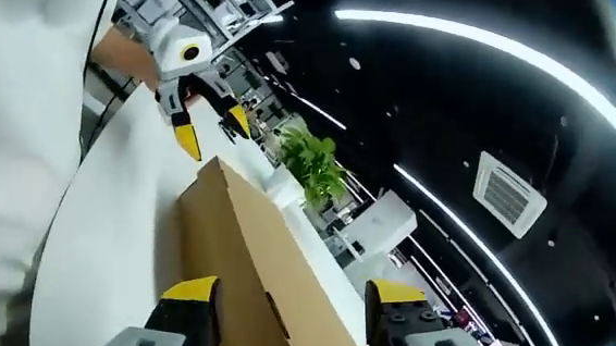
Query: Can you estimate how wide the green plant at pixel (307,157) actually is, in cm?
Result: 17.9 centimetres
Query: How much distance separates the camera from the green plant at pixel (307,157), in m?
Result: 0.832 metres
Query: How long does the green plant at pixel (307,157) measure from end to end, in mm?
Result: 299 millimetres
